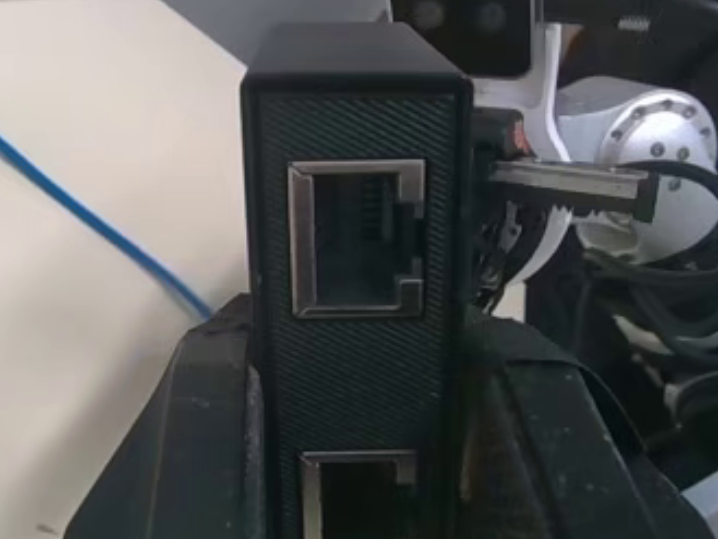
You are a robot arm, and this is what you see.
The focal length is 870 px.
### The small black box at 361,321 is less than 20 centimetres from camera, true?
Yes.

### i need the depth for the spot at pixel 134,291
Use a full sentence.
Looking through the camera, the spot at pixel 134,291 is about 38.1 centimetres away.

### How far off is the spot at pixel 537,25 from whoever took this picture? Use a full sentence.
Relative to the camera, the spot at pixel 537,25 sits at a depth of 23.6 centimetres.

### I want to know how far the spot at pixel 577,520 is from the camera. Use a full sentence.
The estimated depth of the spot at pixel 577,520 from the camera is 6.3 centimetres.

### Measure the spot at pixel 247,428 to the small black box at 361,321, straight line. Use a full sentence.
The 3D distance between the spot at pixel 247,428 and the small black box at 361,321 comes to 1.6 centimetres.

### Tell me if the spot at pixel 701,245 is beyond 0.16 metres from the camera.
Yes.

